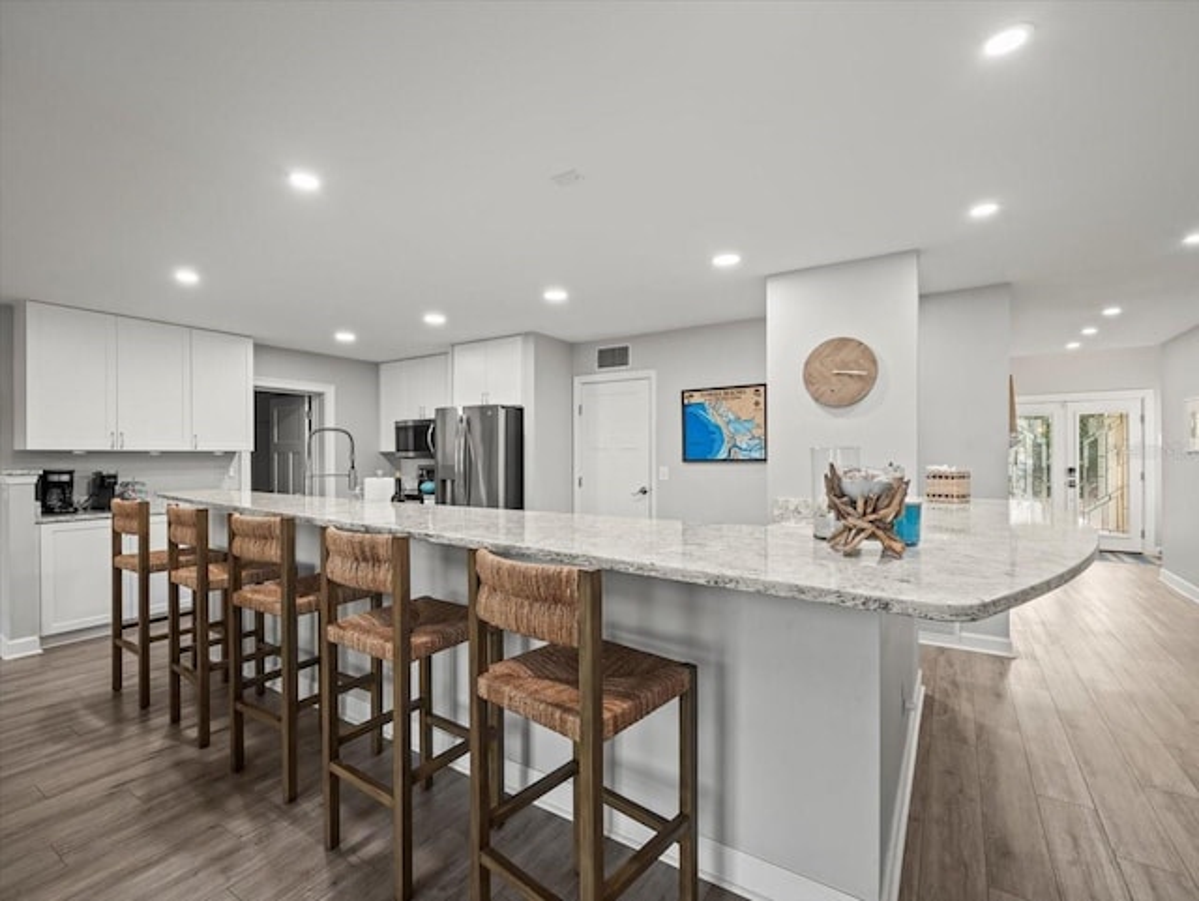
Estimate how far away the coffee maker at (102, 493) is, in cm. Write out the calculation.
Endpoints: (101, 471), (101, 511)
Actual size: about 31.6 cm
Apparent size = 511 - 471 = 40 px
Focal length: about 590 px
Distance = focal length * actual size / apparent size = 590 * 31.6 / 40 = 466.1 cm
